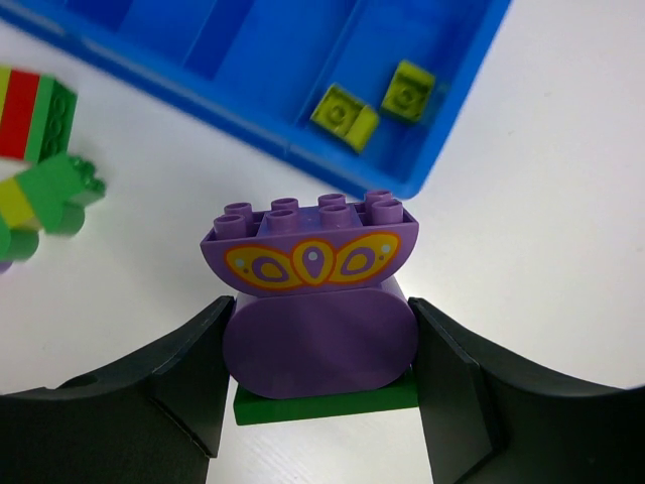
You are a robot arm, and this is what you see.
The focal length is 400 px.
Input: What's the z-distance of the spot at (350,388) from the camera? Answer in a sentence.
Output: The estimated depth of the spot at (350,388) from the camera is 5.0 inches.
Input: What's the distance to the spot at (152,335) from the camera position? Answer in a sentence.
Output: The camera sees the spot at (152,335) at a depth of 12.2 inches.
Input: Where along the depth axis is the spot at (170,118), counting from the camera? Answer in a sentence.
Output: The spot at (170,118) has a depth from the camera of 12.3 inches.
Input: please estimate depth for the spot at (21,285)
Answer in a sentence.
Output: From where the picture was taken, the spot at (21,285) is about 11.8 inches away.
Input: How far from the camera would you say the spot at (285,251) is? Answer in a sentence.
Output: The range from the camera to the spot at (285,251) is 4.4 inches.
Input: I'm checking: the spot at (106,314) further than 30 inches from the camera? (Y/N)
Output: N
